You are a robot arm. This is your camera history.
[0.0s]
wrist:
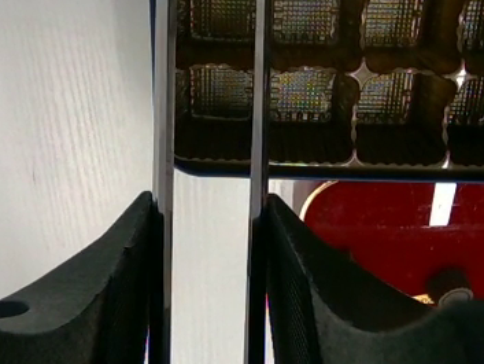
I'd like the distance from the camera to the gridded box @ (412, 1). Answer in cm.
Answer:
23.3 centimeters
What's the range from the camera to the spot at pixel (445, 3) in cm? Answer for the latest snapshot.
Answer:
22.9 centimeters
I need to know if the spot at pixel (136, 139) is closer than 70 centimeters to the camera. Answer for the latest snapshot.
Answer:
yep
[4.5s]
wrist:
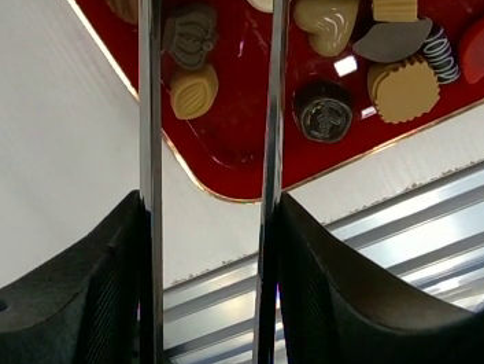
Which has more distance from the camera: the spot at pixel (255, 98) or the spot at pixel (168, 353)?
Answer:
the spot at pixel (168, 353)
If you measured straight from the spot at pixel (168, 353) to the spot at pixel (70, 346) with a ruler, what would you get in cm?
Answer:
30.1 centimeters
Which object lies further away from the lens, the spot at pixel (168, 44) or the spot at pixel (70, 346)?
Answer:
the spot at pixel (168, 44)
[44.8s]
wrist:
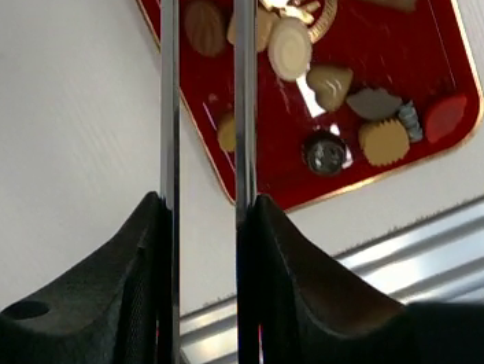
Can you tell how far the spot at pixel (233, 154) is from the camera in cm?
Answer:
34.5 centimeters
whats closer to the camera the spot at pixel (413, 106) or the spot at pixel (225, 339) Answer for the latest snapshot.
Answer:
the spot at pixel (413, 106)
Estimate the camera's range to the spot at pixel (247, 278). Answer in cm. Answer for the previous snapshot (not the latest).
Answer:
31.7 centimeters
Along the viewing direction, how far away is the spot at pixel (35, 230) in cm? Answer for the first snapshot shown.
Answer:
32.7 centimeters
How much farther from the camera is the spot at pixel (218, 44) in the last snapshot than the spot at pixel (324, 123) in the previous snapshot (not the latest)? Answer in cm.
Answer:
6.5 centimeters
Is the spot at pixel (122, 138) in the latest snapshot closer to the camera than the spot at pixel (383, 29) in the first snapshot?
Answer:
nope
